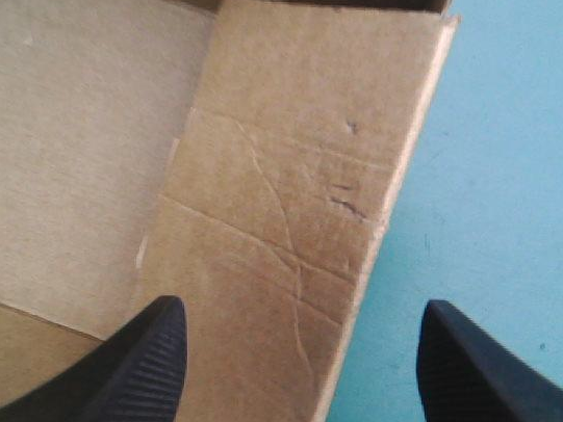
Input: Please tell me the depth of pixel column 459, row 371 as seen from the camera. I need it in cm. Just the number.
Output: 9.5
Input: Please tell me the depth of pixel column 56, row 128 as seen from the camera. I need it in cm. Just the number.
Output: 26.6
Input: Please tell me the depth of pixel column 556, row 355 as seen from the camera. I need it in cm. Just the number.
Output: 25.3
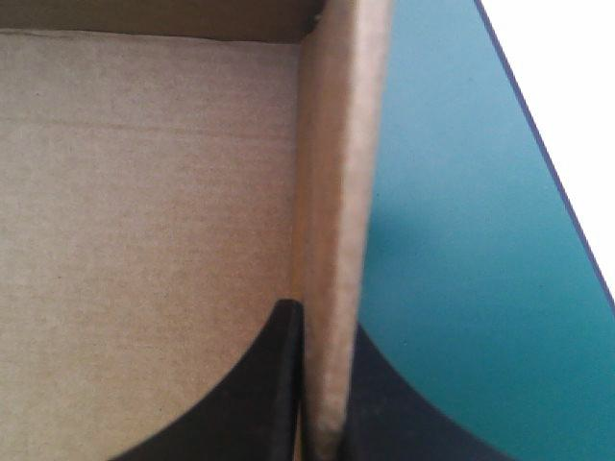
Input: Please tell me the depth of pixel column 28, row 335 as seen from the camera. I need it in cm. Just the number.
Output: 17.1
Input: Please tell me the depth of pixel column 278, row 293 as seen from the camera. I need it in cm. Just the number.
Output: 16.6
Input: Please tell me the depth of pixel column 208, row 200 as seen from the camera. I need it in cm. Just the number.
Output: 16.0
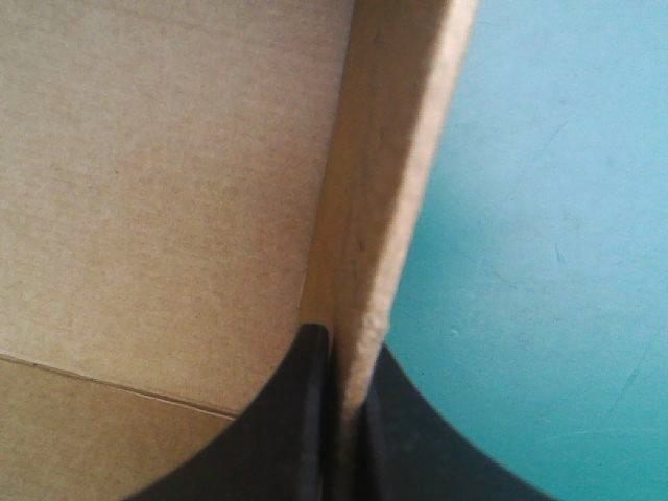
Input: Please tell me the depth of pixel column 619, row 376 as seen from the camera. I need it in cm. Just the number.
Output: 19.4
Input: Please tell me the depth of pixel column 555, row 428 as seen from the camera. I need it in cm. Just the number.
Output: 20.0
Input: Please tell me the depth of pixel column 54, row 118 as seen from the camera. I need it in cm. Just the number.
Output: 19.9
